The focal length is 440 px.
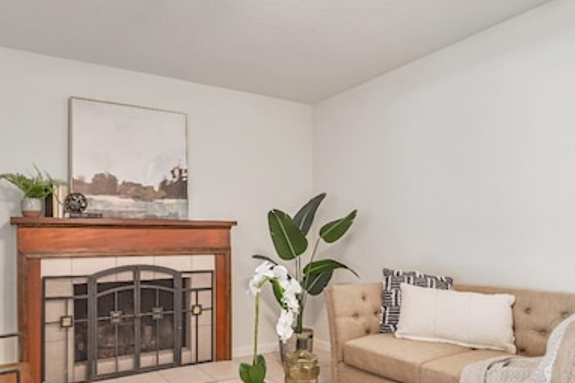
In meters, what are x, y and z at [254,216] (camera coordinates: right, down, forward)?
(-0.34, 0.26, 4.33)

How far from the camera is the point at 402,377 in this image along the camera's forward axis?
2456mm

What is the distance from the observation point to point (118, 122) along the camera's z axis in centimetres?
363

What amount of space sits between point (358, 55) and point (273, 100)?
1212 millimetres

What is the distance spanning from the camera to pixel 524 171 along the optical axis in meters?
3.00

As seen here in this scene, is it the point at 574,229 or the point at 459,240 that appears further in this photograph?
the point at 459,240

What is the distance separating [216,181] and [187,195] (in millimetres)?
337

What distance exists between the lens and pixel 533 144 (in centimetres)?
296

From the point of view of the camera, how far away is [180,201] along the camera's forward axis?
12.7ft

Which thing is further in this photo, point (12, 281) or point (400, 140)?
point (400, 140)

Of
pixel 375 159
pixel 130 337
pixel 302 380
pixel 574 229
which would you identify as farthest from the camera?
pixel 375 159

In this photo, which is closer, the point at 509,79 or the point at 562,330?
the point at 562,330

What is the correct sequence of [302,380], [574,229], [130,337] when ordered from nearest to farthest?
[302,380]
[574,229]
[130,337]

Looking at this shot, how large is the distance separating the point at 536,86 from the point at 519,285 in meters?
1.27

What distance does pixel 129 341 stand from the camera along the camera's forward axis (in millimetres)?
3287

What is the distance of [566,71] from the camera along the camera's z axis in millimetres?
2856

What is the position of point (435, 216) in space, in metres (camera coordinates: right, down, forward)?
(1.13, 0.21, 3.52)

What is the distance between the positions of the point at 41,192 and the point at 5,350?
1232 millimetres

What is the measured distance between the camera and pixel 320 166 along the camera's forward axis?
4.68 metres

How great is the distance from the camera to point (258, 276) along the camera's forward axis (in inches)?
71.3

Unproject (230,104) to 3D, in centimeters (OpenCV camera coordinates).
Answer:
(-57, -82, 431)

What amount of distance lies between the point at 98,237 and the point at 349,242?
2.27 meters

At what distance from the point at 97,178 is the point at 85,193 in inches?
6.2
